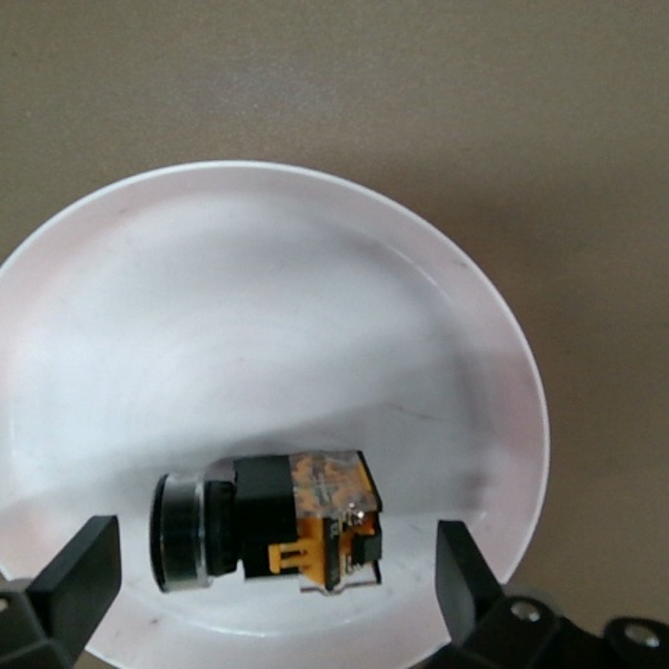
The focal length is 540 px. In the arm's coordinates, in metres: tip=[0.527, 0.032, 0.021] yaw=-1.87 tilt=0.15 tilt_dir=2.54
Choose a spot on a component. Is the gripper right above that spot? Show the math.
Component: pixel (301, 512)
Going straight down, the gripper lands at: (282, 533)
Gap right in the image ≈ 0.007 m
Gap up in the image ≈ 0.013 m
Image right, in the arm's axes = (cos(yaw), sin(yaw)) = (cos(-1.87), sin(-1.87)) = (-0.295, -0.956)
Image up, in the arm's axes = (-sin(yaw), cos(yaw)) = (0.956, -0.295)
Move = gap right × image right + gap up × image up = 0.007 × (-0.295, -0.956) + 0.013 × (0.956, -0.295) = (0.010, -0.011) m
Goal = tip + move = (0.527, 0.032) + (0.010, -0.011) = (0.537, 0.021) m
Distance to move = √(0.010² + (-0.011)²) = 0.015 m
Lined up (within 0.02 m)? 0.015 < 0.02, so yes
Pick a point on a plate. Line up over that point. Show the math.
Plate: pixel (208, 312)
Going straight down, the gripper lands at: (282, 533)
Gap right in the image ≈ -0.025 m
Gap up in the image ≈ 0.064 m
Image right, in the arm's axes = (cos(yaw), sin(yaw)) = (cos(-1.87), sin(-1.87)) = (-0.295, -0.956)
Image up, in the arm's axes = (-sin(yaw), cos(yaw)) = (0.956, -0.295)
Move = gap right × image right + gap up × image up = -0.025 × (-0.295, -0.956) + 0.064 × (0.956, -0.295) = (0.069, 0.005) m
Goal = tip + move = (0.527, 0.032) + (0.069, 0.005) = (0.596, 0.037) m
Distance to move = √(0.069² + 0.005²) = 0.069 m
Lined up already (within 0.02 m)? 0.069 ≥ 0.02, so no
